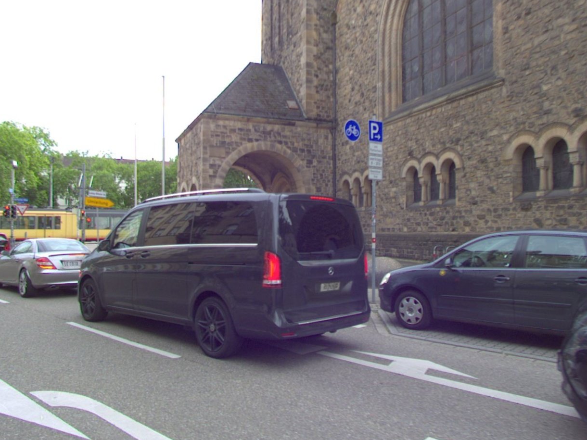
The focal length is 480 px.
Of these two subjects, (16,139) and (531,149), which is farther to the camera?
(16,139)

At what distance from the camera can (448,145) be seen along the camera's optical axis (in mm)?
17619

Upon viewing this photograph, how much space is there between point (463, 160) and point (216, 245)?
532 inches

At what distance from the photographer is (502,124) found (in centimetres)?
1532

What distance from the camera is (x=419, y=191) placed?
19.7 meters

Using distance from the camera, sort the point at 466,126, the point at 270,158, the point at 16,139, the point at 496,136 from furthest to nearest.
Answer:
1. the point at 16,139
2. the point at 270,158
3. the point at 466,126
4. the point at 496,136

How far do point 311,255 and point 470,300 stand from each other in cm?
254

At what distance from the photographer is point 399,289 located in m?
7.23

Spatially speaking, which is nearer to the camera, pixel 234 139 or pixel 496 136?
pixel 496 136

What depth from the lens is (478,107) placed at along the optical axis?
16.2 m

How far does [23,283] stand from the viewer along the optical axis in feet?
33.3

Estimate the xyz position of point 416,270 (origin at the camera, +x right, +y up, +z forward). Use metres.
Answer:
(1.79, -0.72, 7.08)

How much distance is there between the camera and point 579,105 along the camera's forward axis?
1301cm

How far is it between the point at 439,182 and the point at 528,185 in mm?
3591

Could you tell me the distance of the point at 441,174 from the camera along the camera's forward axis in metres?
17.9

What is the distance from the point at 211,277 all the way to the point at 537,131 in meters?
12.3

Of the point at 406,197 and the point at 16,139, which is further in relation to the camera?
the point at 16,139

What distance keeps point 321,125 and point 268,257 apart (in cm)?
2102

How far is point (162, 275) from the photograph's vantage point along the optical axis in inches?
232

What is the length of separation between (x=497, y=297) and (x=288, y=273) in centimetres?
299

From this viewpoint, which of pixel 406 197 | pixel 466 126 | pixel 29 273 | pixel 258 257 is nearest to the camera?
pixel 258 257

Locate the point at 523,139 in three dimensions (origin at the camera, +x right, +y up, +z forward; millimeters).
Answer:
(6840, 2335, 14636)

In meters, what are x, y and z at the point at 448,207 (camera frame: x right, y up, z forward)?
(5.56, 0.45, 17.58)
